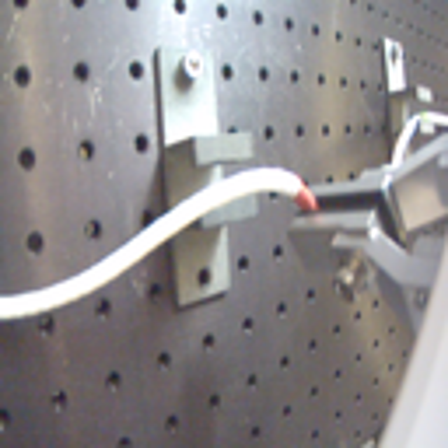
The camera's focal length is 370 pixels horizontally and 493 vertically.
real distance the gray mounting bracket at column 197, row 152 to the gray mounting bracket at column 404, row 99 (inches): 7.9
